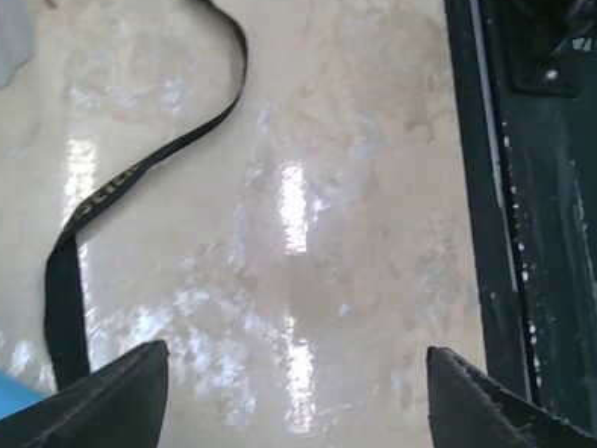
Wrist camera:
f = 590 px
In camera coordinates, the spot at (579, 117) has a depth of 20.1 in.
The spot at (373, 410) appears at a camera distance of 15.3 in.
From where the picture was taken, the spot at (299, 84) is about 17.8 in away.
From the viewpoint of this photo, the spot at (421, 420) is 15.6 in away.
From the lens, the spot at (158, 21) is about 17.1 in away.
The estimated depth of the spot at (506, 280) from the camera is 17.7 in.
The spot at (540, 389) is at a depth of 16.7 in.
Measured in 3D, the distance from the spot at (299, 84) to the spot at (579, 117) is 9.9 in.
